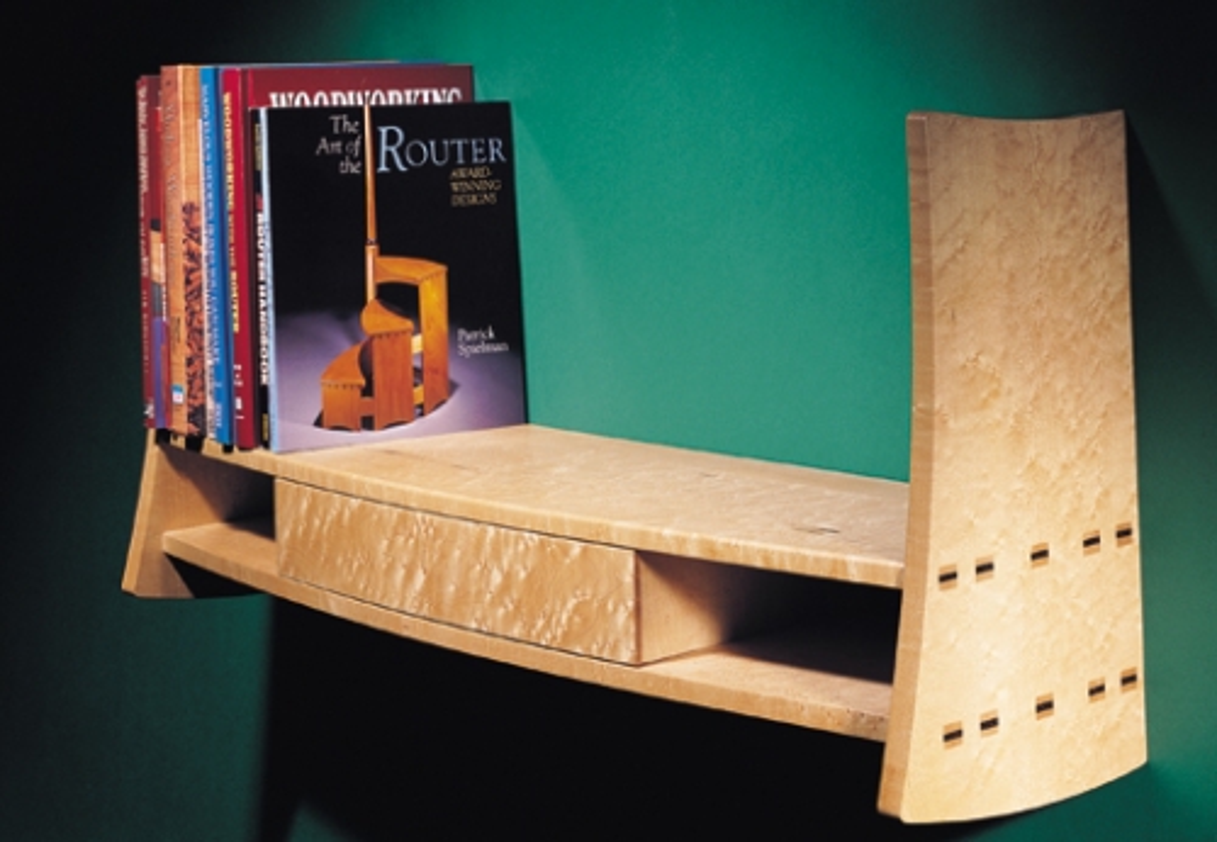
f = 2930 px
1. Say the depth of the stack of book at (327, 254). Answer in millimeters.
Looks like 2353 mm.
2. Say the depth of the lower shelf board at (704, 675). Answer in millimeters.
Looks like 2022 mm.
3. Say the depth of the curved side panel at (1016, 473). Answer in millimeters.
Looks like 1894 mm.
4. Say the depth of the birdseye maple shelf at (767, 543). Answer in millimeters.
Looks like 1955 mm.
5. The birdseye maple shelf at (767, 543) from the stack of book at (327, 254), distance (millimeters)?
It comes to 562 mm.
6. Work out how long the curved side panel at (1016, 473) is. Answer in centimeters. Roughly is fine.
45 cm.
